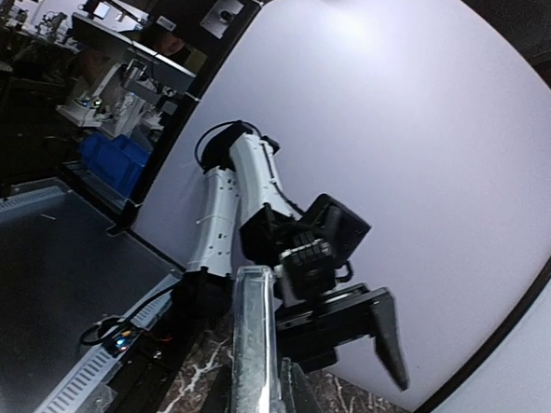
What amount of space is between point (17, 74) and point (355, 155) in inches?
143.61

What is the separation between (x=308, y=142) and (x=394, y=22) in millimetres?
344

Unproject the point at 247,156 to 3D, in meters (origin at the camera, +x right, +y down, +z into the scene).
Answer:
(-0.044, -0.080, 0.504)

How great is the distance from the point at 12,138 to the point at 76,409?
8.858 feet

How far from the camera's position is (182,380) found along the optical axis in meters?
0.45

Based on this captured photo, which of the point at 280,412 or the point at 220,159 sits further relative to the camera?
the point at 220,159

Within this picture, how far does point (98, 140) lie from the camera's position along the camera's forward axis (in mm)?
818

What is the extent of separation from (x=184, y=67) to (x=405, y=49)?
532 millimetres

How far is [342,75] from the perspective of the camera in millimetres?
635

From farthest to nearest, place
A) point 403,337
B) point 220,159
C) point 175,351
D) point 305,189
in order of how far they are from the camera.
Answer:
1. point 403,337
2. point 305,189
3. point 220,159
4. point 175,351

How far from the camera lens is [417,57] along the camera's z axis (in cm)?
61.3

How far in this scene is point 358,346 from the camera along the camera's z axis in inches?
29.23

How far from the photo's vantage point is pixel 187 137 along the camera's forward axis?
0.68 metres

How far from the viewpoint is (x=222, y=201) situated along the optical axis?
543mm

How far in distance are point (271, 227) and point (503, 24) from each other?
346.1 cm

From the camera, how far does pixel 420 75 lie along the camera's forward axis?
24.47 inches

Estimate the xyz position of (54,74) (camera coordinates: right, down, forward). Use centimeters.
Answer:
(-260.8, -160.8, 294.9)

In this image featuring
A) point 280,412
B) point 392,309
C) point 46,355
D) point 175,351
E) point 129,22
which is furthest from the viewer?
point 129,22

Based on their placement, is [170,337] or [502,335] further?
[502,335]

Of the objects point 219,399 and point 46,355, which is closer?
point 219,399

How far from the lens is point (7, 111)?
2.26 m

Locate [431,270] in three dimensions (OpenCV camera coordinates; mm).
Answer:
(383, 155, 710)

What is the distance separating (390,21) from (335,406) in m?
0.85
